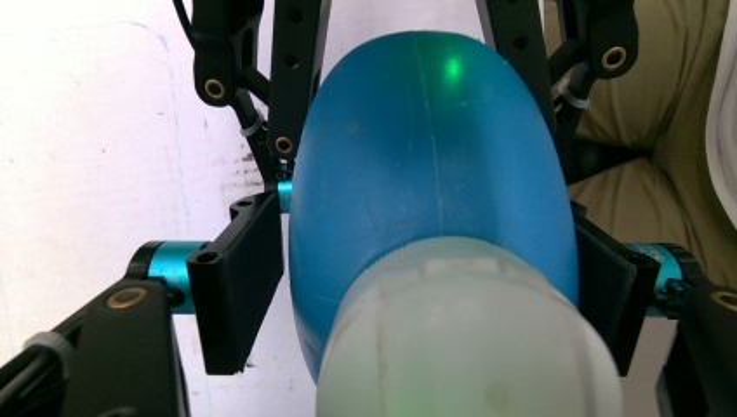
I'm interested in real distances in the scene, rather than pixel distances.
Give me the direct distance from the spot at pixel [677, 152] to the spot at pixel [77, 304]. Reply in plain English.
In the real scene, the spot at pixel [677, 152] and the spot at pixel [77, 304] are separated by 0.626 m, point to point.
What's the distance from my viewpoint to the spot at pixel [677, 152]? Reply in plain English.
The spot at pixel [677, 152] sits 0.414 m from the camera.
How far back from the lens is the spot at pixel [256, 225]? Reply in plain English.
The spot at pixel [256, 225] lies at roughly 0.100 m from the camera.
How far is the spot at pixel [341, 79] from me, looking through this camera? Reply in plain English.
Along the camera's viewing axis, the spot at pixel [341, 79] is 0.085 m out.
